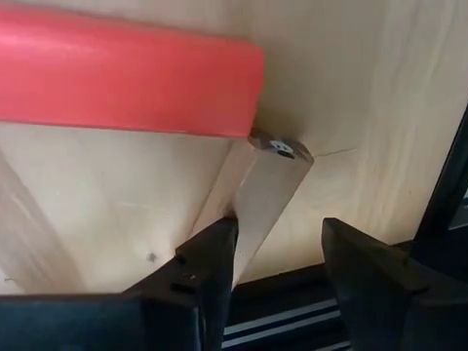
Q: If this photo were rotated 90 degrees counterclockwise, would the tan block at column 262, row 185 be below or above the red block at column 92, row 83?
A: Above
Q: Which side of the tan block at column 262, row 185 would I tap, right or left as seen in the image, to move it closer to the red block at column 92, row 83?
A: Right
